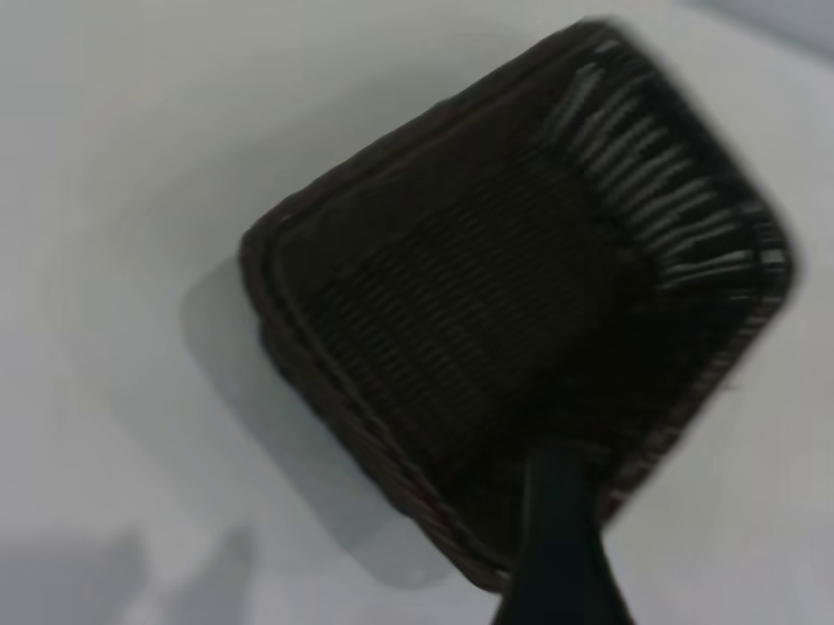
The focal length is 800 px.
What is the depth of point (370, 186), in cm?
36.9
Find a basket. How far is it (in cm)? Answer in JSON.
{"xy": [495, 287], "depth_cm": 49.6}
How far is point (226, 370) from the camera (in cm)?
44.2
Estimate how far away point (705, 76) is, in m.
0.662
